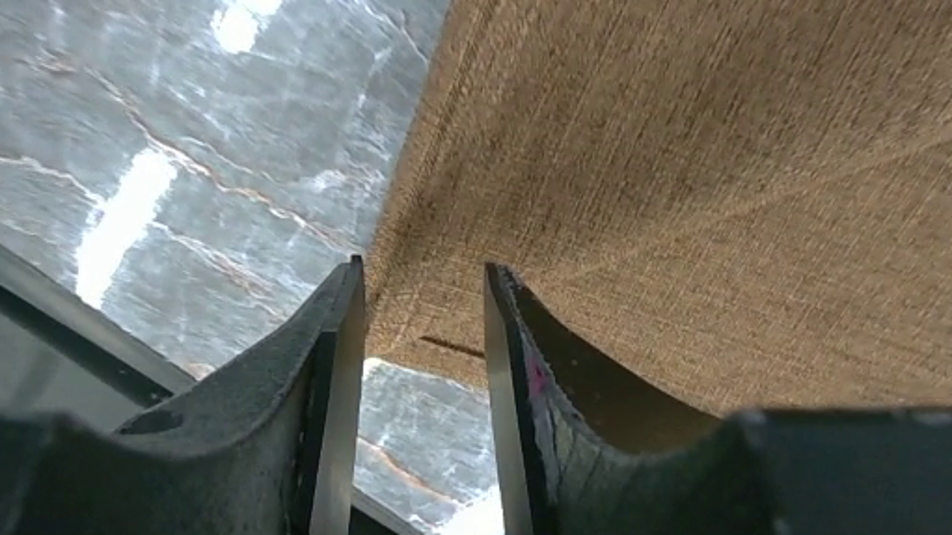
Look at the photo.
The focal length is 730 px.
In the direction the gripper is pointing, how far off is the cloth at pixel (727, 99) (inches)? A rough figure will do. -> Still 1 inch.
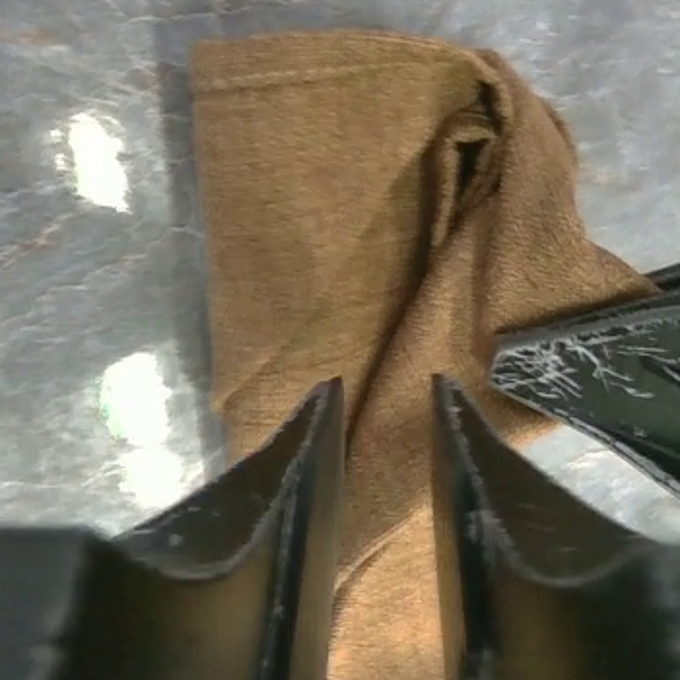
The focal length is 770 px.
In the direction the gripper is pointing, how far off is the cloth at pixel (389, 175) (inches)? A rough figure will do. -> Still 2 inches.
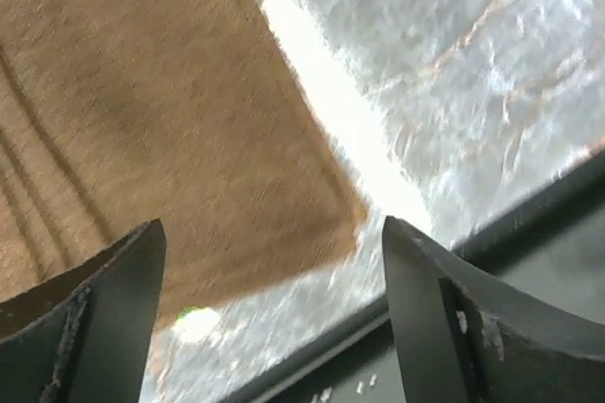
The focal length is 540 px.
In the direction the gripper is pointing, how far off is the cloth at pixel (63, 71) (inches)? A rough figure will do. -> Still 2 inches.
